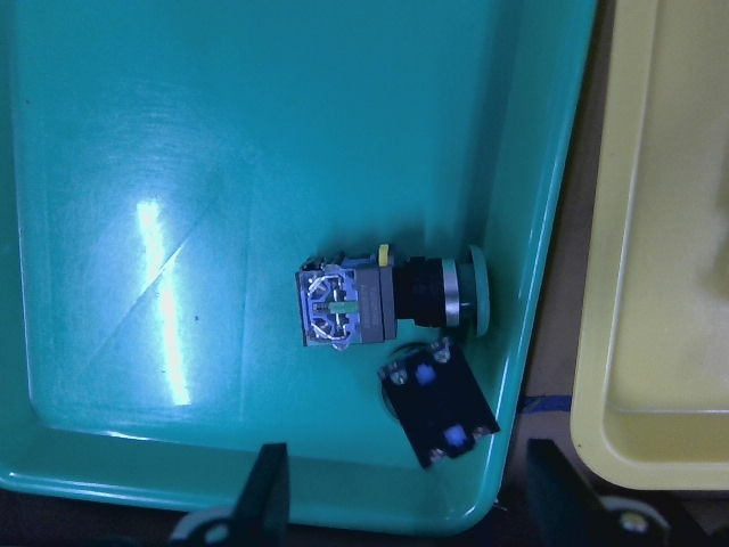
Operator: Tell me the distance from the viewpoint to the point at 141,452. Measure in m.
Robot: 0.261
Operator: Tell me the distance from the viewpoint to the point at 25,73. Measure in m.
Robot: 0.221
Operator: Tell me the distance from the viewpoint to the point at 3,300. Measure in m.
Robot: 0.239
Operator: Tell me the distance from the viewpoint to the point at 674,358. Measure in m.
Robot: 0.248
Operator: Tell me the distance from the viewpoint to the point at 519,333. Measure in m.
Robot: 0.221
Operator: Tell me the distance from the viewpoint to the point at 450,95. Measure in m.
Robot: 0.220
